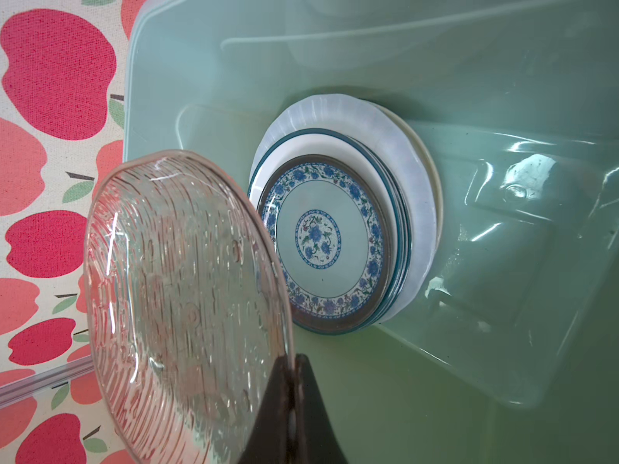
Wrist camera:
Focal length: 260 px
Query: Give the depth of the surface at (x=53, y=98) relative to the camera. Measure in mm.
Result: 384 millimetres
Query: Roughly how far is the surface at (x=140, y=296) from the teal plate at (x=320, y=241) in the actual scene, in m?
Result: 0.155 metres
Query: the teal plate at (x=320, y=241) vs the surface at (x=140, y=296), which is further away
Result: the teal plate at (x=320, y=241)
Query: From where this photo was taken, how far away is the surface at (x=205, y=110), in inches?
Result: 9.9 inches
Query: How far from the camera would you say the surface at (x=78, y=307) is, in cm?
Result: 67.2 centimetres
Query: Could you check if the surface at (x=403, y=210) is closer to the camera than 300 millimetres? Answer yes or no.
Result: yes
